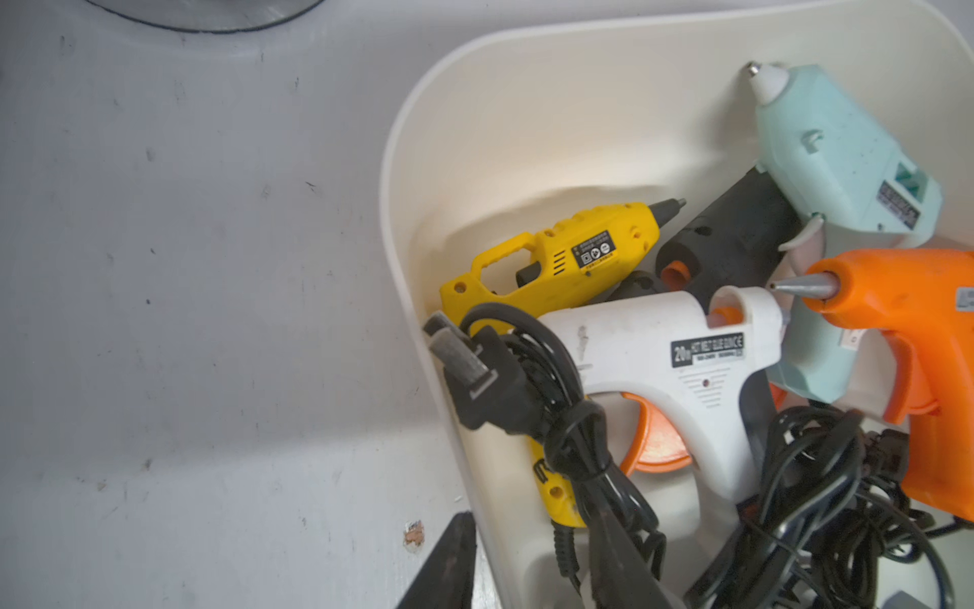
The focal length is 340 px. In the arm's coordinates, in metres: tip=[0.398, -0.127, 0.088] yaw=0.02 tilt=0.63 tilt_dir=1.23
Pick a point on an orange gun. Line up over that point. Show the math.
Orange gun: pixel (904, 293)
Where the gripper would land: (467, 447)
Gap right in the picture ≈ 0.149 m
Gap up in the picture ≈ 0.061 m
Picture right, in the arm's axes = (cos(yaw), sin(yaw)) = (cos(0.02), sin(0.02)) = (1.000, 0.020)
Picture up, in the arm's axes = (-sin(yaw), cos(yaw)) = (-0.020, 1.000)
Move = gap right · picture right + gap up · picture up = 0.149 · (1.000, 0.020) + 0.061 · (-0.020, 1.000) = (0.148, 0.064) m
Target = tip + move = (0.398, -0.127) + (0.148, 0.064) = (0.546, -0.063) m
Length of the move = √(0.148² + 0.064²) = 0.161 m
Lined up to begin with (within 0.02 m)? 0.161 ≥ 0.02, so no
